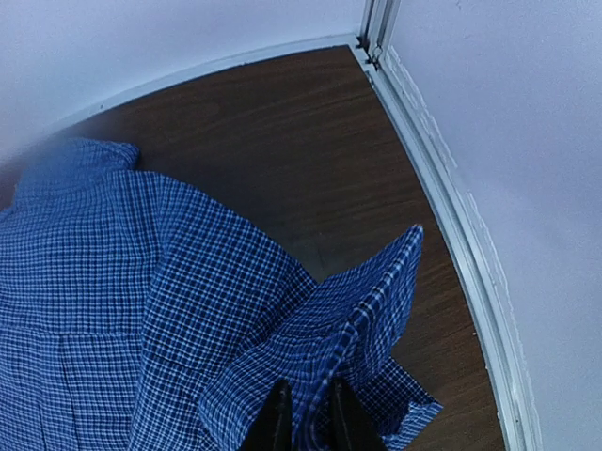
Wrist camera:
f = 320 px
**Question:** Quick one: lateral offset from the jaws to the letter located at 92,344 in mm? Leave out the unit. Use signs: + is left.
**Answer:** Not in frame

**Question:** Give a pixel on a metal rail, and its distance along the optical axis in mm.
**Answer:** 443,179, 306 millimeters

